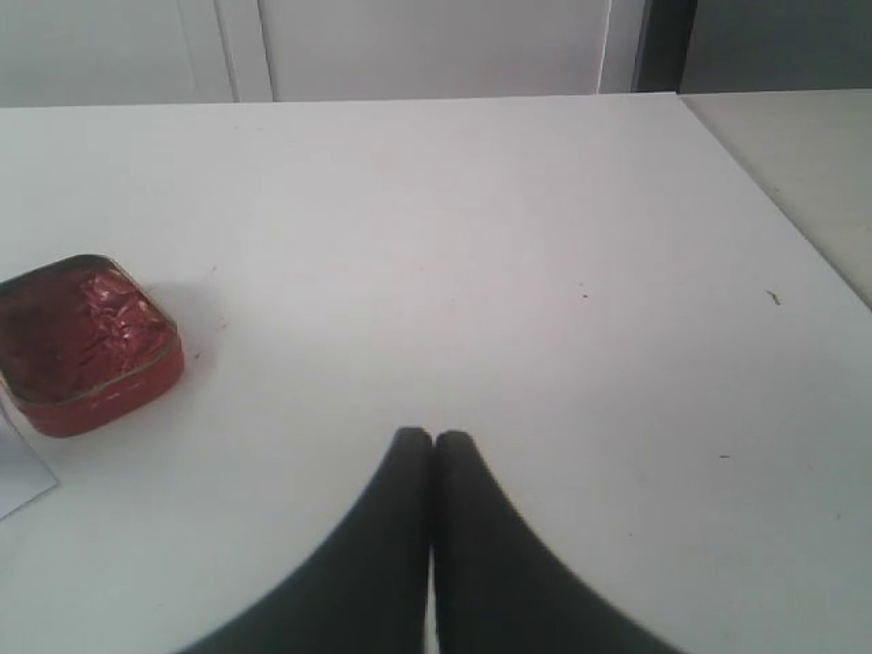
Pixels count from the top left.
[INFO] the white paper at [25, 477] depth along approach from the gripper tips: 17.3 centimetres
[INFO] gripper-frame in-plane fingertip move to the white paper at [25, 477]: 19.2 centimetres left / 11.9 centimetres down
